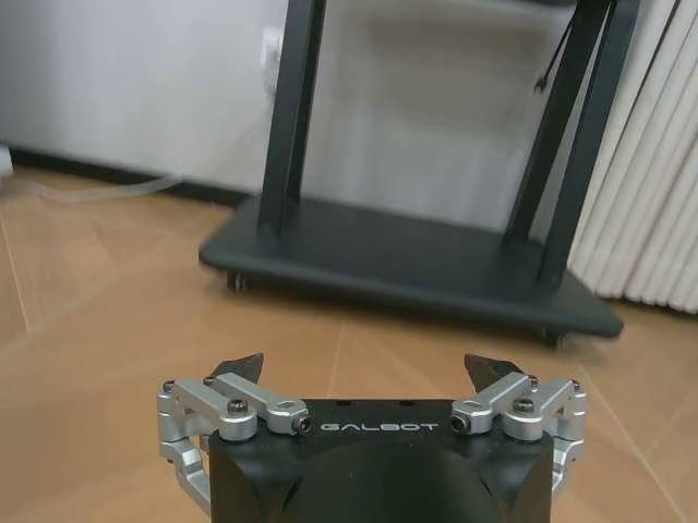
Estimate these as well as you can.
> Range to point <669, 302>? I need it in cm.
93.4 centimetres.
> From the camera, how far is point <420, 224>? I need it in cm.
98.9 centimetres.
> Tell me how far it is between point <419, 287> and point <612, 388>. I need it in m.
0.340 metres.
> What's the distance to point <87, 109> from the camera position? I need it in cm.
107.3 centimetres.
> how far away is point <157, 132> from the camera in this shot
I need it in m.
1.075 metres.
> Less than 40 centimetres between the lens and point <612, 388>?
No.
